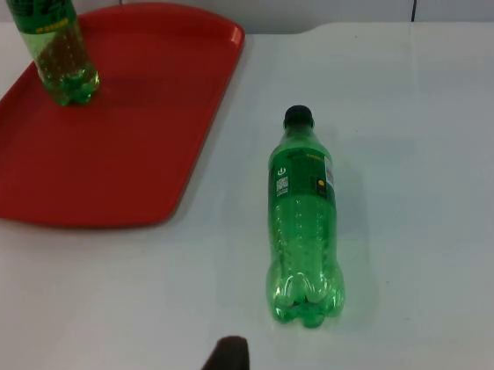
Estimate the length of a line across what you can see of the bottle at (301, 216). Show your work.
Actual span: about 5.7 cm
Opposite edges: (269, 220), (336, 213)
Span in pixels = sqrt((336 - 269)^2 + (220 - 213)^2) = 67 px
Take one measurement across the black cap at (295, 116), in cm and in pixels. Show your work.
Actual span: about 2.7 cm
Opposite edges: (284, 117), (311, 116)
Span in pixels = sqrt((311 - 284)^2 + (117 - 116)^2) = 27 px
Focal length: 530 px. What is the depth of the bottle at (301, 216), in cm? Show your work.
Distance from the camera = focal length * actual span / span in pixels = 530 * 5.7 / 67 = 45.1 cm
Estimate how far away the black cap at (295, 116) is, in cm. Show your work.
Distance from the camera = focal length * actual span / span in pixels = 530 * 2.7 / 27 = 53.0 cm
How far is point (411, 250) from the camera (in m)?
0.48
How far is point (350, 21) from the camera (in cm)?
72.7
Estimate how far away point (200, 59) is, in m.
0.69
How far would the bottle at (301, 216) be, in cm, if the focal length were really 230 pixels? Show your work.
Distance from the camera = focal length * actual span / span in pixels = 230 * 5.7 / 67 = 19.6 cm
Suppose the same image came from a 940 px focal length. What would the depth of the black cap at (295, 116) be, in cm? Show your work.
Distance from the camera = focal length * actual span / span in pixels = 940 * 2.7 / 27 = 94.0 cm
